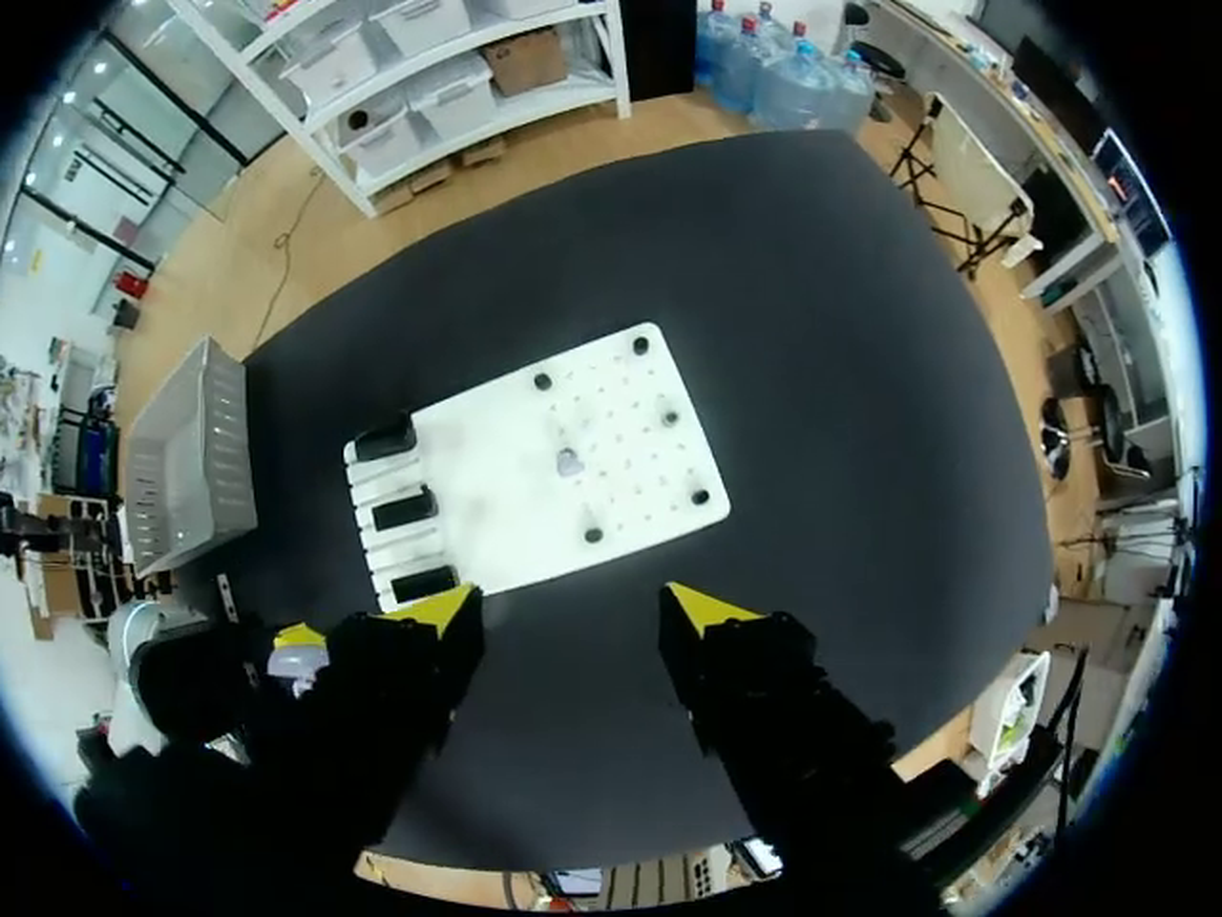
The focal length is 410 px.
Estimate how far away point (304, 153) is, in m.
1.580
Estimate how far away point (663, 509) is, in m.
0.283
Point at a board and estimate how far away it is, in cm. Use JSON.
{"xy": [629, 499], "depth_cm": 28.7}
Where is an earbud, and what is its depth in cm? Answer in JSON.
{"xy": [568, 461], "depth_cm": 26.8}
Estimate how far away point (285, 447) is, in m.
0.347
